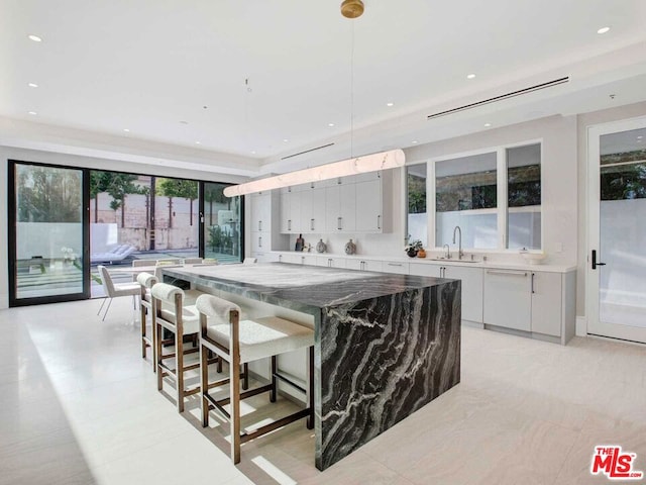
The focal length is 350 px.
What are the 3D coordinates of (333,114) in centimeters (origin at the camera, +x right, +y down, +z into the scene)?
(15, -178, 491)

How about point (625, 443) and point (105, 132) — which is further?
point (105, 132)

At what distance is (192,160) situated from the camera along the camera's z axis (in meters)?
6.65

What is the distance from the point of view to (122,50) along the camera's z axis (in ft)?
10.3

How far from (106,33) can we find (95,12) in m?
0.28

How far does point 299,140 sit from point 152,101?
2.55 metres

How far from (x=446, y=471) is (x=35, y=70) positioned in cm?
484

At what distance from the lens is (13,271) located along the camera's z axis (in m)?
5.78

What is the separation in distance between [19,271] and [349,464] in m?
6.59

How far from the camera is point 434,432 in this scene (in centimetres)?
221

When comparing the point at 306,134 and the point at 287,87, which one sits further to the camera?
the point at 306,134

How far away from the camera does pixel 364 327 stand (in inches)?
80.4

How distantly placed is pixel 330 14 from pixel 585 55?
2444mm

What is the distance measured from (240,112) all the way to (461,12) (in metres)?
3.03

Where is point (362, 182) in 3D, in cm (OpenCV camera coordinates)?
(70, -105, 614)

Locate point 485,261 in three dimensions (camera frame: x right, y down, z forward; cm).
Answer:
(229, 26, 497)

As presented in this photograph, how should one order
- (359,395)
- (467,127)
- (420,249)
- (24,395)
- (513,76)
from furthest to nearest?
1. (420,249)
2. (467,127)
3. (513,76)
4. (24,395)
5. (359,395)

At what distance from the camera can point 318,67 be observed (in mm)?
3521

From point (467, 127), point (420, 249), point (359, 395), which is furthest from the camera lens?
point (420, 249)

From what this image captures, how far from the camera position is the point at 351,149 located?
573cm

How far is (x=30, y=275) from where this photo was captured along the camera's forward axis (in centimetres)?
600

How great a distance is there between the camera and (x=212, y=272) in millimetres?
3361

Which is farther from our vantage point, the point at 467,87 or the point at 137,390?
the point at 467,87
